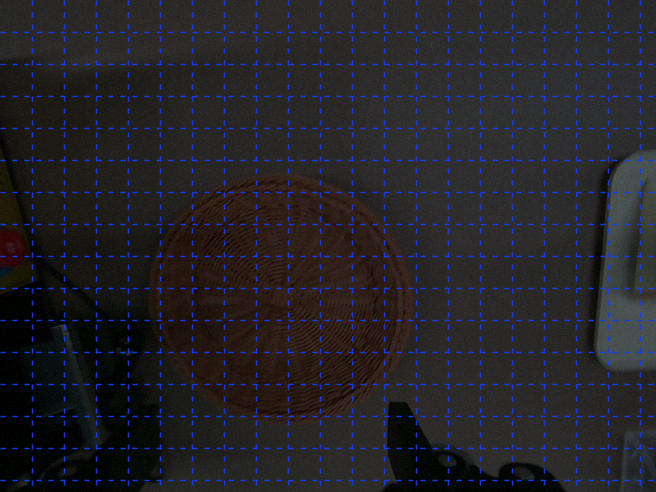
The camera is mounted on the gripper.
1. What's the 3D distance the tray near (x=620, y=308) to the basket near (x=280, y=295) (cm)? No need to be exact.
42 centimeters
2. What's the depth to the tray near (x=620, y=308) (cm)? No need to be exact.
48 centimeters
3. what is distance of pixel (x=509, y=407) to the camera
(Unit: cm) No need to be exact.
52 centimeters
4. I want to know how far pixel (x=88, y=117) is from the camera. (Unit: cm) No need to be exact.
46 centimeters
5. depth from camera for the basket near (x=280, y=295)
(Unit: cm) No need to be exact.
48 centimeters
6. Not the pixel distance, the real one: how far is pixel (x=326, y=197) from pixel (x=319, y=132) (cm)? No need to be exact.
9 centimeters
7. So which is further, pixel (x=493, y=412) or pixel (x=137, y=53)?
Pixel (x=493, y=412)
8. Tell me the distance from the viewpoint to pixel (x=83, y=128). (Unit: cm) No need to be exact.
46 centimeters
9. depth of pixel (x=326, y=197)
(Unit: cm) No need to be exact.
42 centimeters
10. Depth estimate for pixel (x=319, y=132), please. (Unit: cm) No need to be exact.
45 centimeters
